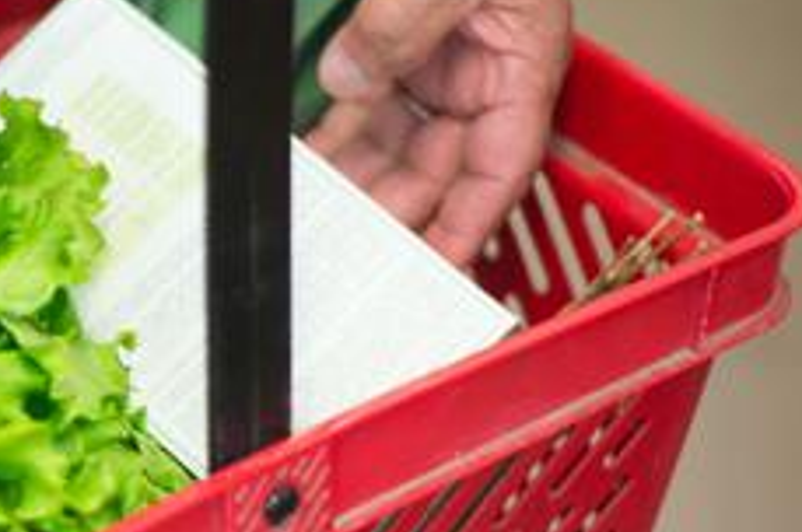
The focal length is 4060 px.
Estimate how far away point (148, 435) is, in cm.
158.4
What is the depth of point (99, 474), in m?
1.530
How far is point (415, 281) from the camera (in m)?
1.594
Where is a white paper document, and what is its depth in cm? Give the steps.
Position in the image: (162, 232)
Endpoints: (15, 50), (408, 379)
Size in pixels = sqrt((408 - 15)**2 + (379 - 50)**2) = 513 px
True size ~ 20.3 cm
Depth = focal length * true size / size in pixels = 4060 * 20.3 / 513 = 160.7 cm
